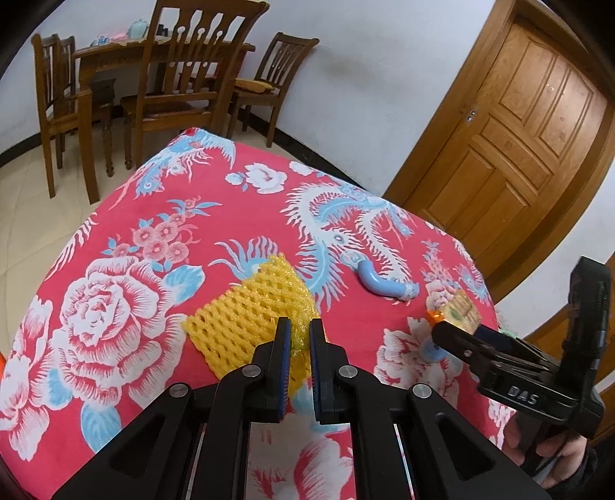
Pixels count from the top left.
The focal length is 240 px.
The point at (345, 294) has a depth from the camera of 217 mm.
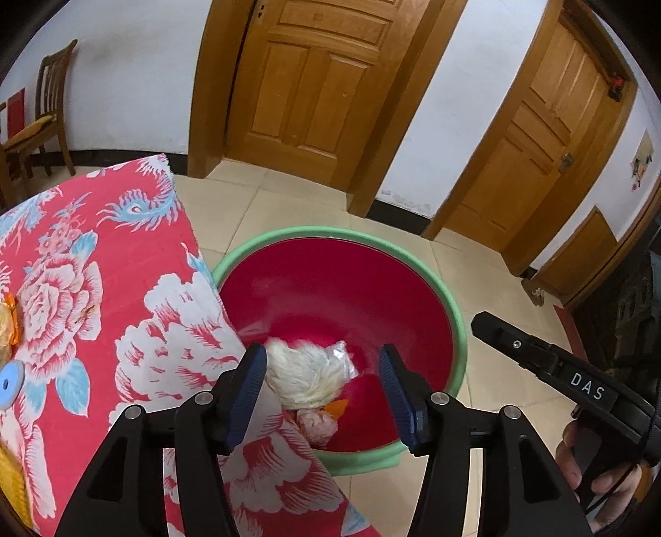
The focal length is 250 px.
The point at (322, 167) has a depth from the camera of 1344 mm.
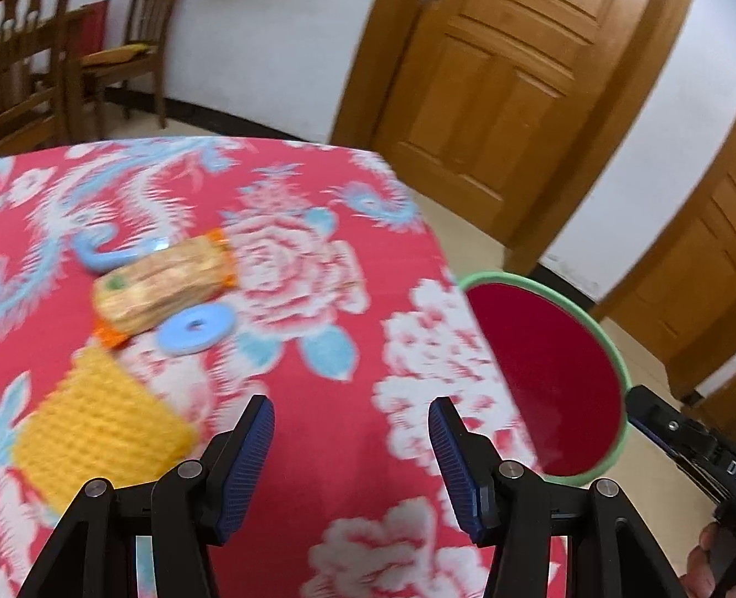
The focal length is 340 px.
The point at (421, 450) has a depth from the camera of 177 mm.
